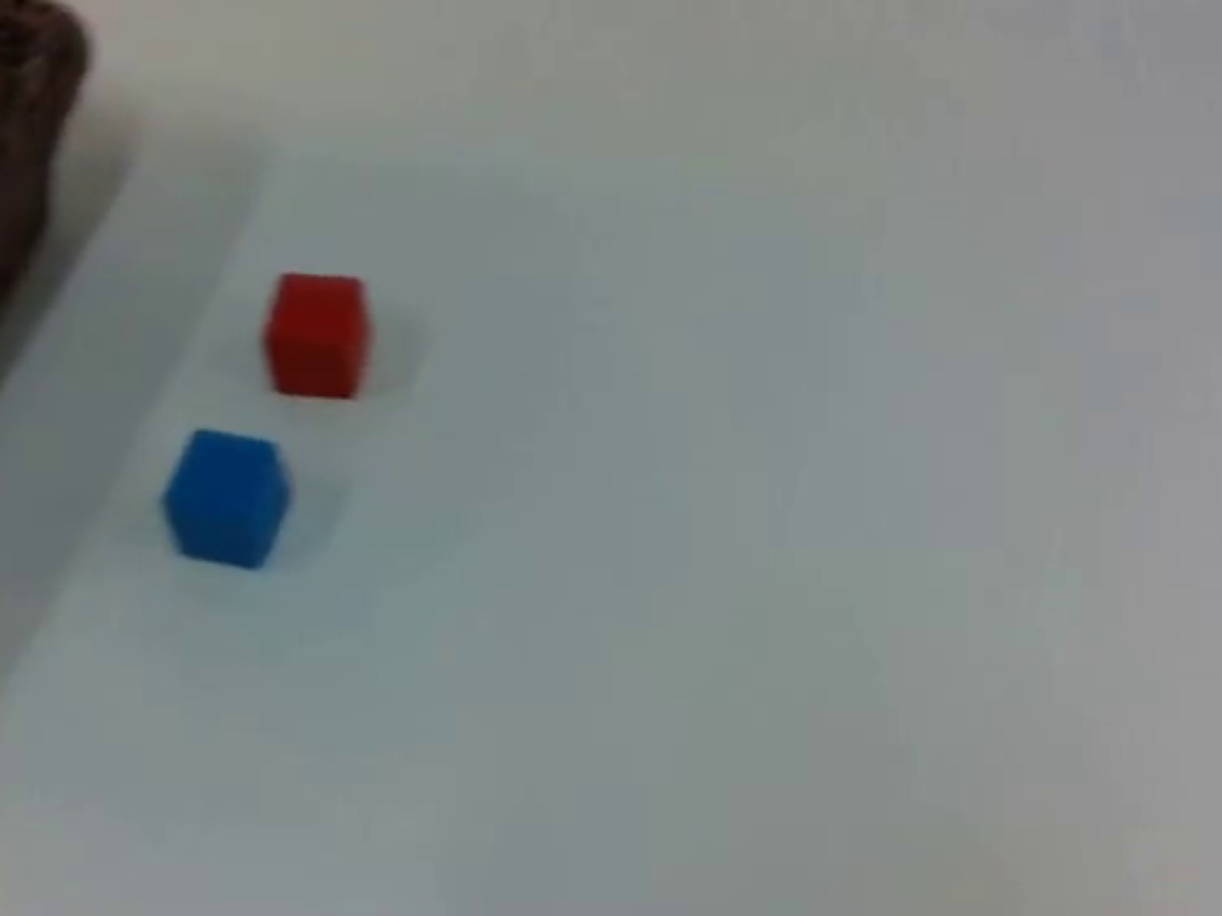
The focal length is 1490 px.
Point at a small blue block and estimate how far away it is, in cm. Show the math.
Pixel: (228, 498)
Edges: (214, 561), (239, 433)
Size in pixels = √((239 - 214)² + (561 - 433)²) = 130 px
Physical size ≈ 4.1 cm
Distance from the camera = focal length × physical size / size in pixels = 1490 × 4.1 / 130 = 47.0 cm
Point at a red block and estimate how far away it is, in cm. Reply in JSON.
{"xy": [322, 334], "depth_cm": 49.5}
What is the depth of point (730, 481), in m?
0.481
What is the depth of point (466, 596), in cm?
47.0
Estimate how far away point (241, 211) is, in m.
0.573
